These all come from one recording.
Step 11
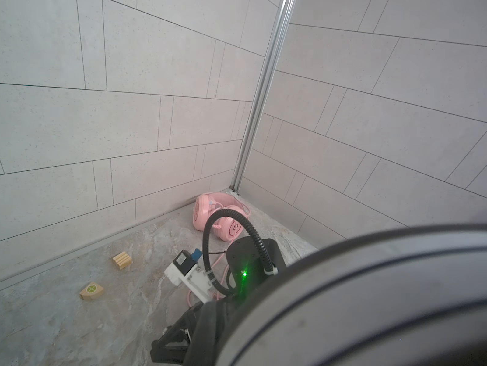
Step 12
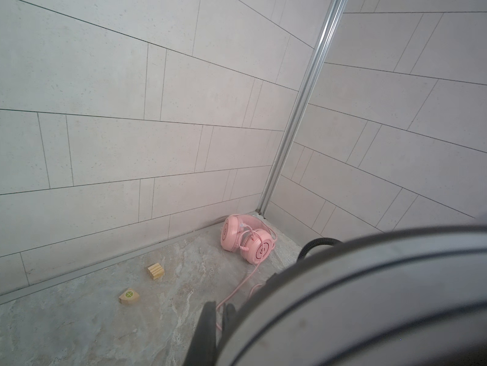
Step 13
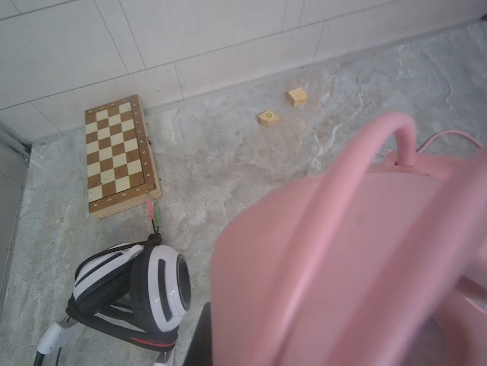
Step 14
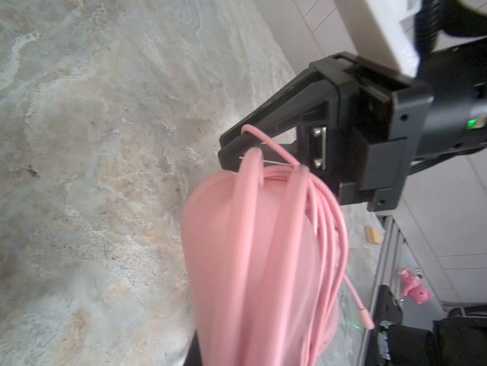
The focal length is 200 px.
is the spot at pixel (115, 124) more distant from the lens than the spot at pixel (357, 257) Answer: No.
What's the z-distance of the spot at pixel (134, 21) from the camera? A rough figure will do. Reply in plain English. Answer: Roughly 0.26 metres from the viewpoint.
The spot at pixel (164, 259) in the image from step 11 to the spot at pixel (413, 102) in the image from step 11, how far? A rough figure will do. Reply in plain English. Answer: Around 0.71 metres.
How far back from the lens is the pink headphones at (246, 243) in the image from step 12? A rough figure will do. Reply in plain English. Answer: It's roughly 0.59 metres from the lens.
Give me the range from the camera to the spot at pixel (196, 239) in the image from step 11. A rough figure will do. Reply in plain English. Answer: Its depth is about 0.57 metres.
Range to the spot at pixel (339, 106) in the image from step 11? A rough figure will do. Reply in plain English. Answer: It's roughly 0.66 metres from the lens.
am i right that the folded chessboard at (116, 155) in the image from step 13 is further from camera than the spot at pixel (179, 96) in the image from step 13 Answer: No.
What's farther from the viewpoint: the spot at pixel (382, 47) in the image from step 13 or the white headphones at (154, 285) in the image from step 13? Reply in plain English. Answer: The spot at pixel (382, 47) in the image from step 13 lies farther out.
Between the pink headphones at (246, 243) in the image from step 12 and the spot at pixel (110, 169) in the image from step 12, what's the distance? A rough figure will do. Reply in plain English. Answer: That's roughly 0.39 metres.
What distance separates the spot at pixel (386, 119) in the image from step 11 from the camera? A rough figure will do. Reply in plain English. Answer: The spot at pixel (386, 119) in the image from step 11 sits about 0.61 metres away.
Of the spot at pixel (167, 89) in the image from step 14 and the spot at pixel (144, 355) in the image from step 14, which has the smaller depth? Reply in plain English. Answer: The spot at pixel (144, 355) in the image from step 14 is nearer the lens.
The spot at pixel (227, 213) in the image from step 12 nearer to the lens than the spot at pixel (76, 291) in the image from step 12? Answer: No.
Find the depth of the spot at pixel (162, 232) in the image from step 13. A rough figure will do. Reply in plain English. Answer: It's 0.33 metres away.
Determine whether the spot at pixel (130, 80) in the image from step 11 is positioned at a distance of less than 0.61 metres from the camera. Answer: Yes.
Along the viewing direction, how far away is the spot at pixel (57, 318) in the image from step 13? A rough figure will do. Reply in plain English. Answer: I'd estimate 0.27 metres.
